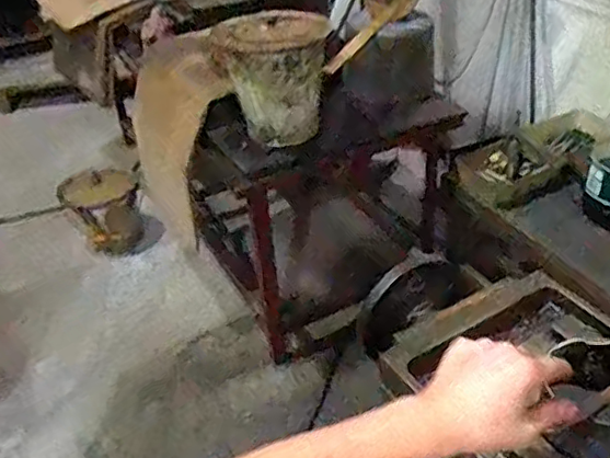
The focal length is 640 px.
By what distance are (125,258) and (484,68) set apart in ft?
4.734

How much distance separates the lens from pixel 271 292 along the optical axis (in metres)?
1.852

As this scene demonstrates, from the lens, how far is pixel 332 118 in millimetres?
1603

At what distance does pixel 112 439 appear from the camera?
164.5cm

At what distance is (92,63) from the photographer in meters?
2.340

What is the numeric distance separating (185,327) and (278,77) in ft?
3.022

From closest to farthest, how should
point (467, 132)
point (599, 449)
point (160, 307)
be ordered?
point (599, 449)
point (160, 307)
point (467, 132)

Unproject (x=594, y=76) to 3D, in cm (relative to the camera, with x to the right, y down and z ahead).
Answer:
(91.0, -48.2, 193.5)

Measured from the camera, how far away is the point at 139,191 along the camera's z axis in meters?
2.211

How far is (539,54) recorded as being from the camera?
80.99 inches

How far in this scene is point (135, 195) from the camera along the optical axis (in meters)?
2.234

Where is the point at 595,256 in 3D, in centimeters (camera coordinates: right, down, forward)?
(71.7, 6.9, 152.0)

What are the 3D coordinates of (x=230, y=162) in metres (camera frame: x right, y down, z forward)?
(-0.192, -0.173, 1.689)

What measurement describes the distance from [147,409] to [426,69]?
1166 millimetres

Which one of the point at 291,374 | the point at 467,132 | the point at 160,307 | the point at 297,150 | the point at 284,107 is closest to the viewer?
the point at 284,107

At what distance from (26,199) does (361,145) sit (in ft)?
4.782

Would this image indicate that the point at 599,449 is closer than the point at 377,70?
Yes

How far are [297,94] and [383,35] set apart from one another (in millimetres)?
262

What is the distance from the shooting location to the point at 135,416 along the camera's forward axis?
1765 mm

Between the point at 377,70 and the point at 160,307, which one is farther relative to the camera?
the point at 160,307

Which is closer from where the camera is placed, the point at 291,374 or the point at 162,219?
the point at 291,374

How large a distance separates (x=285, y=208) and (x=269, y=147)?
0.891 feet

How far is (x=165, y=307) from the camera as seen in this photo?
207.4 cm
